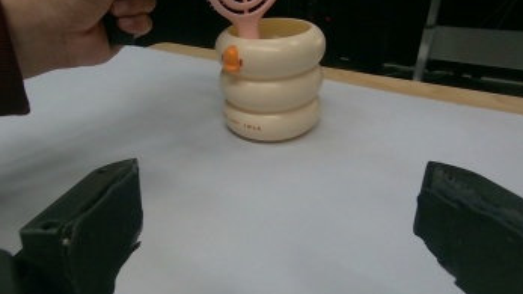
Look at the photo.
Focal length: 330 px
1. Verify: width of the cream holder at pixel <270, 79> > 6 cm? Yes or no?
Yes.
